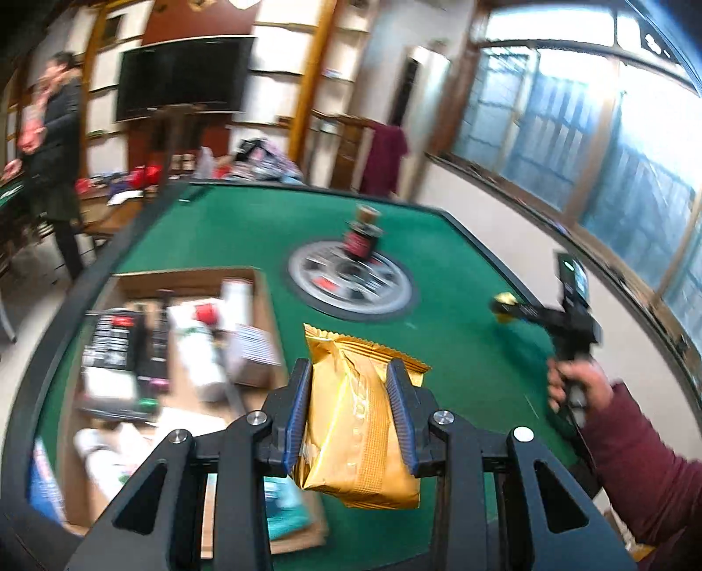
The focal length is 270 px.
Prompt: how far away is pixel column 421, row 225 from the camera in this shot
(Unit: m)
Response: About 0.717 meters

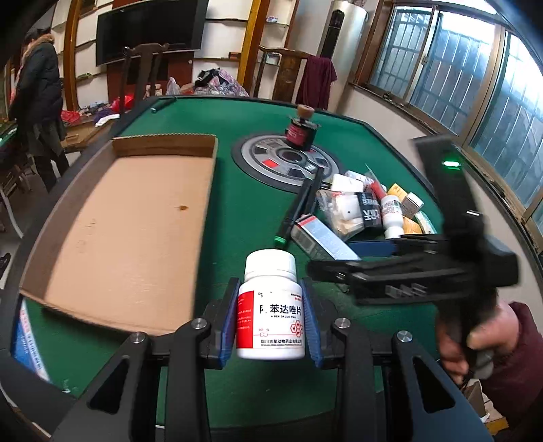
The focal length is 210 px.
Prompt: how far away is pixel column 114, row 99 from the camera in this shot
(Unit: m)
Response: About 1.561 meters

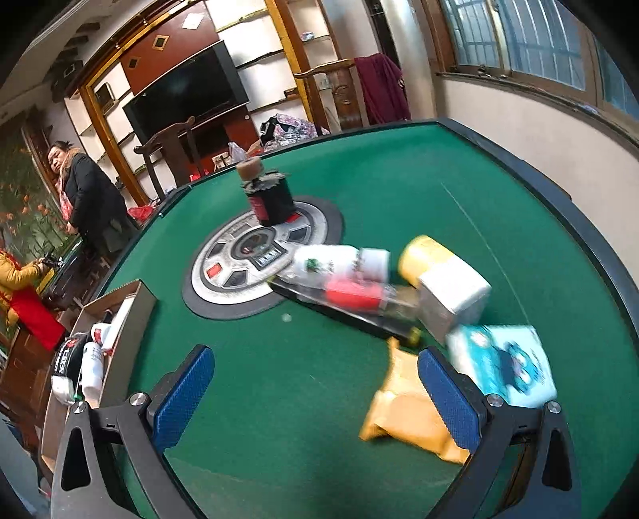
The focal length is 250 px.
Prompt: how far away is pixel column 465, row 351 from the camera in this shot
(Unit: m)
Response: About 0.106 meters

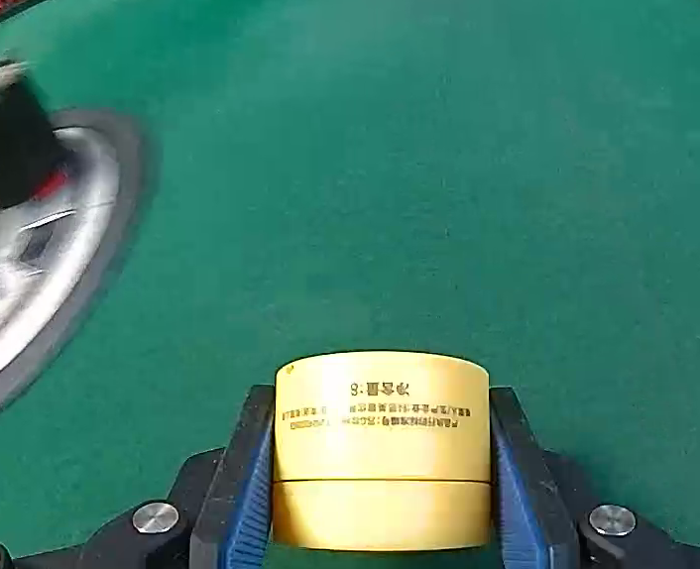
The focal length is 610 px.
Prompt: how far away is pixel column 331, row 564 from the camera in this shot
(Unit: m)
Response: About 0.141 meters

